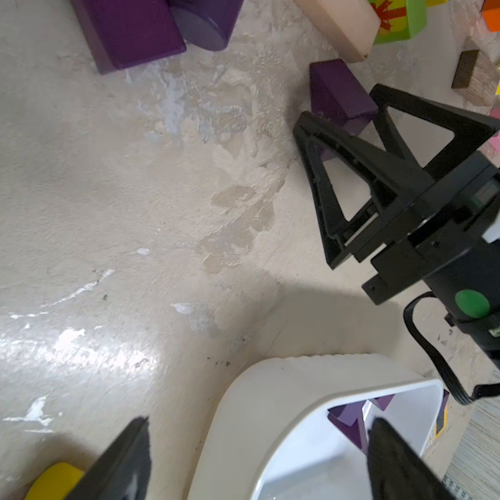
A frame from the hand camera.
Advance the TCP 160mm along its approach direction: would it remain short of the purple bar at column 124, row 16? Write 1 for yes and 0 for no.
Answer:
0
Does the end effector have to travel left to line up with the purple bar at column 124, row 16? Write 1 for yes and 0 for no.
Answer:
1
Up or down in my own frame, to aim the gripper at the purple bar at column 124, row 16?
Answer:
up
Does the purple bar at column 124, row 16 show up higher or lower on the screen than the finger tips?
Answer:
higher
